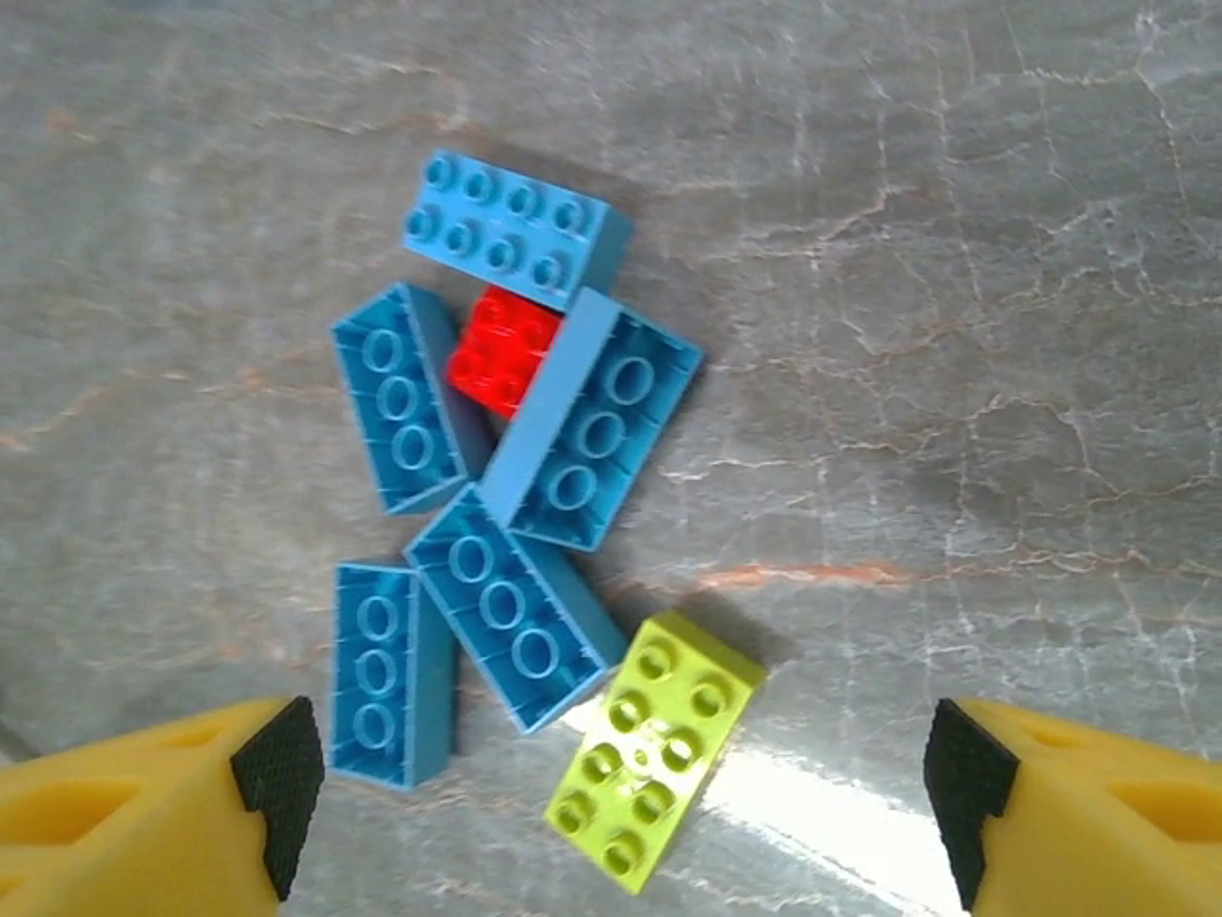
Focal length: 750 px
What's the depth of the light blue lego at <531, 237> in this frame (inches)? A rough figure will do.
Looks like 8 inches.

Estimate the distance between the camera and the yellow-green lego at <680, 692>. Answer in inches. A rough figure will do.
Roughly 7 inches.

